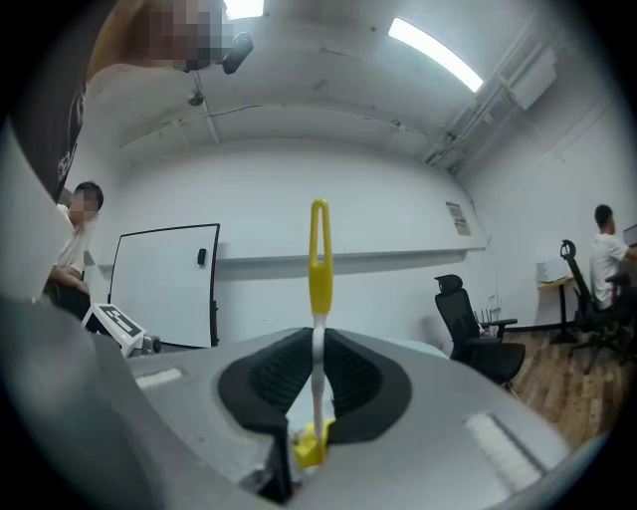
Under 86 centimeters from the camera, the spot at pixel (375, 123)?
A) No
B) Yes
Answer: A)
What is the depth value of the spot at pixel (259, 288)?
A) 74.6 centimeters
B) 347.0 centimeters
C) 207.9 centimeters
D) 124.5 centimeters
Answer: D)
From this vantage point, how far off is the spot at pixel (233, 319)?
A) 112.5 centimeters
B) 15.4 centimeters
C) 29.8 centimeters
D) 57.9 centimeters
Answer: A)
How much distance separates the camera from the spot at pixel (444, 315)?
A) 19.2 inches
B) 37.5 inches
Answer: B)
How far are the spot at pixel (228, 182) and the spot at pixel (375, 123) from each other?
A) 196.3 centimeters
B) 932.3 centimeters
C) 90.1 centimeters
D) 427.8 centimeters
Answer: A)
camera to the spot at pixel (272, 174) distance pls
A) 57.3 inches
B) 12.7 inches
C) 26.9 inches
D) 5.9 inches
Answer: A)
